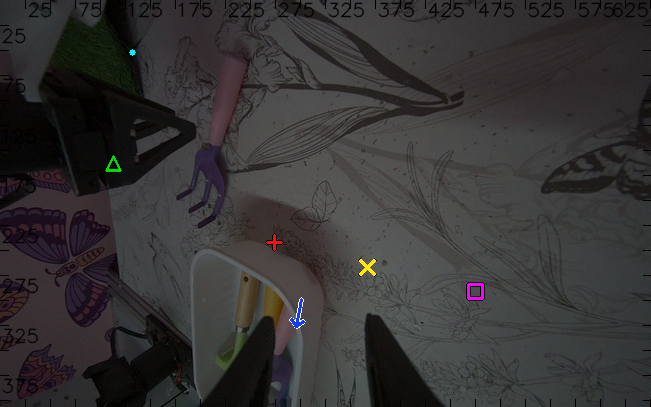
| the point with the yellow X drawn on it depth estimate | 9.1 inches |
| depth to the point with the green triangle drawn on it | 6.8 inches |
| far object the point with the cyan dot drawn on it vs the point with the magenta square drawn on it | The point with the cyan dot drawn on it |
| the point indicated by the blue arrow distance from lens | 7.9 inches |
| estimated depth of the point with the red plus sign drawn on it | 11.4 inches |
